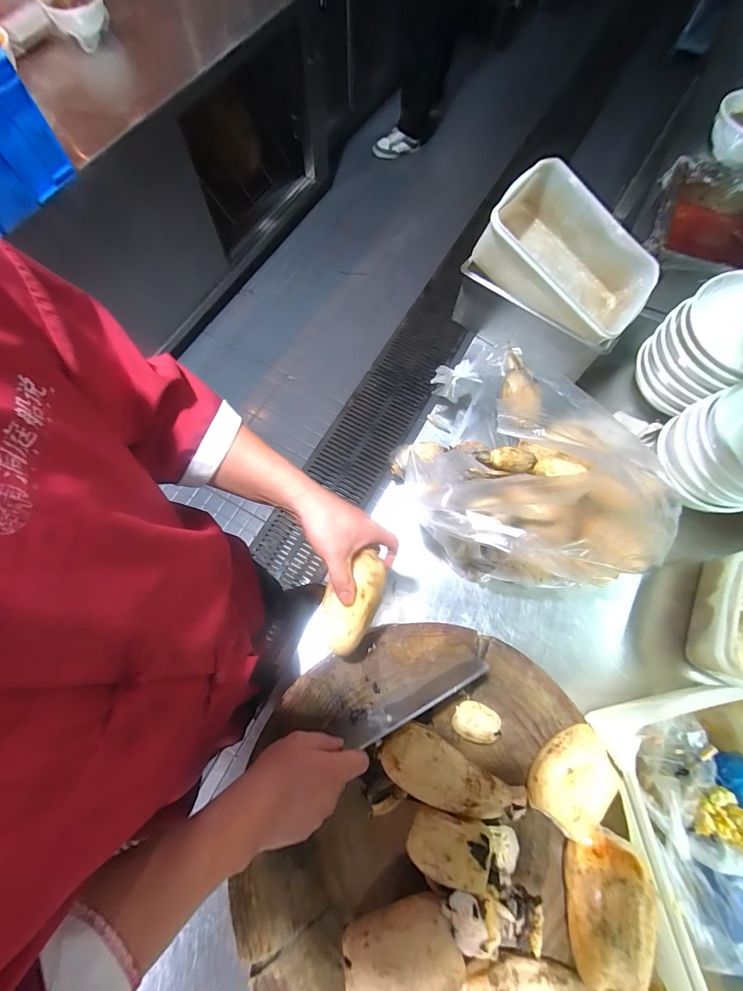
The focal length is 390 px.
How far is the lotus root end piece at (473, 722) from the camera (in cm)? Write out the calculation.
Edges: (451, 722), (501, 722)
Physical size ≈ 6.3 cm
Apparent size = 501 - 451 = 50 px
Depth = focal length · physical size / apparent size = 390 · 6.3 / 50 = 49.1 cm
